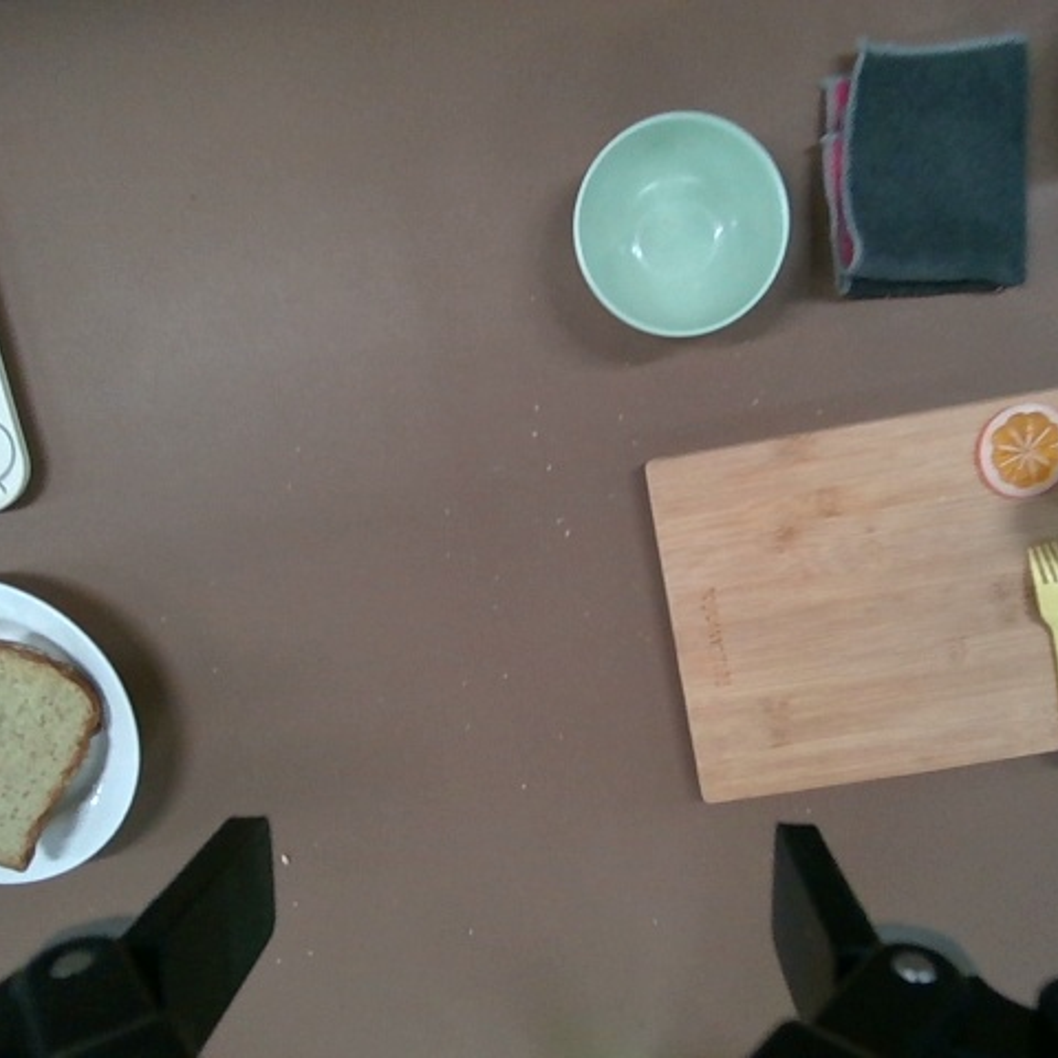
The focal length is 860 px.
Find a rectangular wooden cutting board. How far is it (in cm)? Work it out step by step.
Position in the image: (862, 638)
Edges: (909, 414), (969, 764)
Apparent span = √((969 − 909)² + (764 − 414)²) = 355 px
True span ≈ 23.9 cm
Distance from the camera = focal length × true span / apparent span = 860 × 23.9 / 355 = 57.9 cm
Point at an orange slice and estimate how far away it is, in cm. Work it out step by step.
Position in the image: (1026, 441)
Edges: (1024, 404), (1024, 497)
Apparent span = 497 − 404 = 93 px
True span ≈ 5.8 cm
Distance from the camera = focal length × true span / apparent span = 860 × 5.8 / 93 = 53.6 cm
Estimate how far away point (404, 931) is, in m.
0.630
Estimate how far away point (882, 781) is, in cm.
58.7
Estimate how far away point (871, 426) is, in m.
0.532
